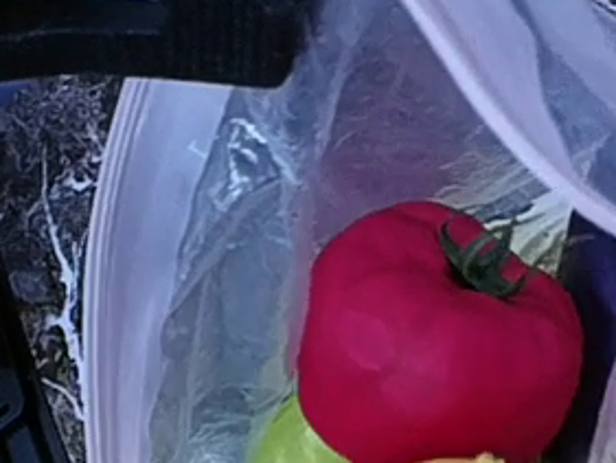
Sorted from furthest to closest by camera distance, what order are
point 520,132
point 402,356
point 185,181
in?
1. point 402,356
2. point 185,181
3. point 520,132

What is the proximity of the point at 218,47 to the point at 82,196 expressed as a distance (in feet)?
1.367

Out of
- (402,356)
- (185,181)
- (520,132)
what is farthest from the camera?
(402,356)

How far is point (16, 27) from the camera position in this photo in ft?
0.328

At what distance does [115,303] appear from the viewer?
120 millimetres

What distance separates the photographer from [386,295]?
6.49 inches

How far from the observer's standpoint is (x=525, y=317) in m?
0.169

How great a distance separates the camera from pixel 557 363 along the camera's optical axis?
169mm

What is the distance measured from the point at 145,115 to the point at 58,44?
17mm

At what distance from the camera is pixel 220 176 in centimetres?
11.8

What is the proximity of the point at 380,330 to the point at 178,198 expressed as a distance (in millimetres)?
65

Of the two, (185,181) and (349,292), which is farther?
(349,292)

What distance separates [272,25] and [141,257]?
0.163 feet

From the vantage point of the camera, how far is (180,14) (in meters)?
0.085

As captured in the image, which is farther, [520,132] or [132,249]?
[132,249]

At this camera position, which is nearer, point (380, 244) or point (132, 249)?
point (132, 249)

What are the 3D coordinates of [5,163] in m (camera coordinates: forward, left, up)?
(0.527, 0.224, 0.054)

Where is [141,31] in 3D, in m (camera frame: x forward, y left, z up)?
(0.091, 0.021, 0.025)

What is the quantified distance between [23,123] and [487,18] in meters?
0.533

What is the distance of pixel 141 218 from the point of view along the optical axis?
0.375 feet

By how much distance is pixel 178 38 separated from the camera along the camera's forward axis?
0.088 m

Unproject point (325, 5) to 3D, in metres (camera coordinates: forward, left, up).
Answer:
(0.087, -0.002, 0.027)
